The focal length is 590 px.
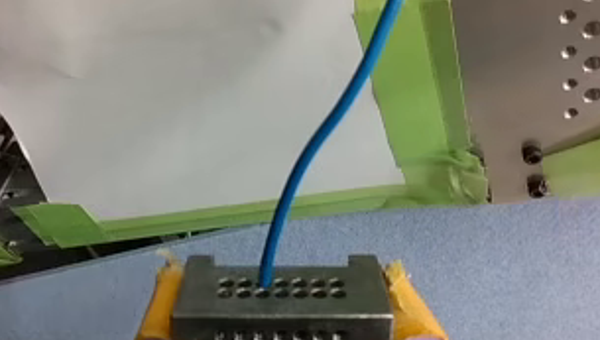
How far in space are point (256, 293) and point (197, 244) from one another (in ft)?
1.13

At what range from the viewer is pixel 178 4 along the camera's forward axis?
11.78 inches

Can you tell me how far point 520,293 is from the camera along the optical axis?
46.4 cm

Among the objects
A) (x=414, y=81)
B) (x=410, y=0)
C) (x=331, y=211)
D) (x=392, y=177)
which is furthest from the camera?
(x=331, y=211)

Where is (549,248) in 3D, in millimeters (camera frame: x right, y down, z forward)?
(179, 57, 435)

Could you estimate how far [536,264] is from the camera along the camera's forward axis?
44.5 cm

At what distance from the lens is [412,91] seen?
1.046ft

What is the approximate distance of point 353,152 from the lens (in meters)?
0.36

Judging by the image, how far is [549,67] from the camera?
0.983 ft

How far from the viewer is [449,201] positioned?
0.38m

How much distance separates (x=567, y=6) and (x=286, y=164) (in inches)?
6.99

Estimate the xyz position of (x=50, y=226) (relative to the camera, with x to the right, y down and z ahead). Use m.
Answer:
(-0.202, 0.046, 0.468)

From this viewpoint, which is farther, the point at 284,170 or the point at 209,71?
the point at 284,170

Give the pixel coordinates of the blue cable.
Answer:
[305,158]

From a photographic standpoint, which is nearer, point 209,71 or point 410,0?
point 410,0

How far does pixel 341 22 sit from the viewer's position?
0.959 feet

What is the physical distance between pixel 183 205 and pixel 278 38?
16.9 cm

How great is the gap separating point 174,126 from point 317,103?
0.09 meters
